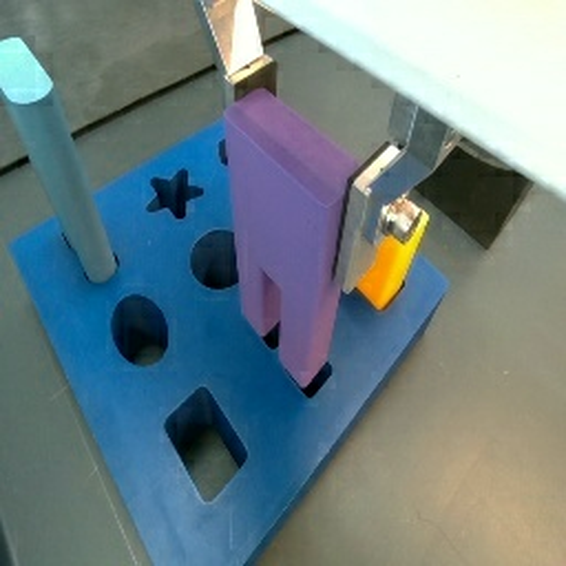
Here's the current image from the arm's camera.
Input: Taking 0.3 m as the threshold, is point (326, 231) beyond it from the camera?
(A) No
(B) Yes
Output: A
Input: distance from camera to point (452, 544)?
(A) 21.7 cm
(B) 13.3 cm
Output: A
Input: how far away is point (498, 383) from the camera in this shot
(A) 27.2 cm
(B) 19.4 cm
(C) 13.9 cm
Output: A
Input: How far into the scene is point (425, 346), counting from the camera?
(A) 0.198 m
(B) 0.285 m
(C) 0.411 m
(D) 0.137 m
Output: B
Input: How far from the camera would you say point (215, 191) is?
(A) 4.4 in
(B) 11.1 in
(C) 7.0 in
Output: B
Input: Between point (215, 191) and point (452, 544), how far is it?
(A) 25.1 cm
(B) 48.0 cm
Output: A
